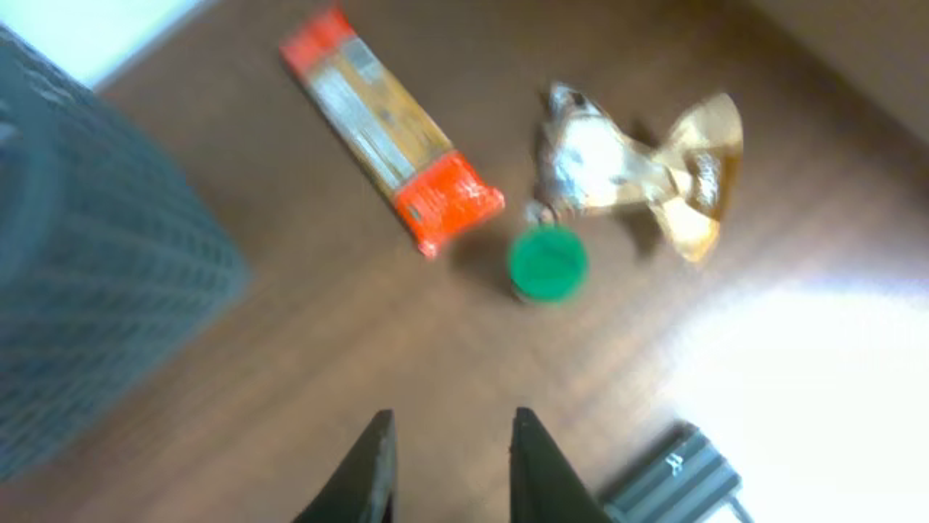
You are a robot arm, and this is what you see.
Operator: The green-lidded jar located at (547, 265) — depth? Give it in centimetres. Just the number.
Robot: 39.8
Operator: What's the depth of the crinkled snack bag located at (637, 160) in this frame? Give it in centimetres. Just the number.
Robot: 44.6
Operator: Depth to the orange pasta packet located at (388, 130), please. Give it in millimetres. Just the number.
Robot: 499
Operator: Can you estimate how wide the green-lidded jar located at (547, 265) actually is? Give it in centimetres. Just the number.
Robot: 6.7
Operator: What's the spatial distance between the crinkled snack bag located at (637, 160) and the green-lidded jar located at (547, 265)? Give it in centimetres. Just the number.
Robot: 14.5
